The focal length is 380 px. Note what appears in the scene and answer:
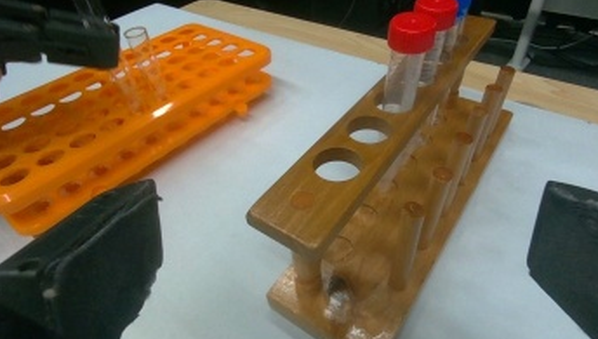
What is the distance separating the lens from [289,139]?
0.33 metres

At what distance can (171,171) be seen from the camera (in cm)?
30.6

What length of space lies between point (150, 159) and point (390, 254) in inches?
7.51

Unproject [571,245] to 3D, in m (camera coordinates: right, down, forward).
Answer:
(0.054, 0.015, 0.074)

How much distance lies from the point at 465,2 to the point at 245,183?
18.9 centimetres

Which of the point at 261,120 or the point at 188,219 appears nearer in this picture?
the point at 188,219

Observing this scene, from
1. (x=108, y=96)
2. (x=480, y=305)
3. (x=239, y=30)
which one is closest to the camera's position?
(x=480, y=305)

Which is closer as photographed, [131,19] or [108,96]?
[108,96]

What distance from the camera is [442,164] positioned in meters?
0.27

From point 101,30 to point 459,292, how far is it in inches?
10.49

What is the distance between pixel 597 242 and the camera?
0.07 m

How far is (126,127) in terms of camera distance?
27.2 centimetres

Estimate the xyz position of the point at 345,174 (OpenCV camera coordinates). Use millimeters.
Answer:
(35, 4, 288)

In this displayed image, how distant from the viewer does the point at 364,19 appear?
1583mm

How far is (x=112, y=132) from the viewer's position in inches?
10.54

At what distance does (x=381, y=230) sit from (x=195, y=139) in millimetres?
187

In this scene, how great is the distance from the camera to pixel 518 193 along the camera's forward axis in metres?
0.26

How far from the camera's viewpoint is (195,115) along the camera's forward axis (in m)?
0.32

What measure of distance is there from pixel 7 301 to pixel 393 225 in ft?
0.67

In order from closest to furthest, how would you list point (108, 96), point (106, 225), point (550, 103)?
point (106, 225) < point (108, 96) < point (550, 103)

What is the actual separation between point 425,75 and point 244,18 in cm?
44.3

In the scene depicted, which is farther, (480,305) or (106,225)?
(480,305)

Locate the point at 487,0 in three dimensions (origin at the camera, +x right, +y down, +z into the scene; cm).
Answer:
(96.5, -86.3, 191.2)
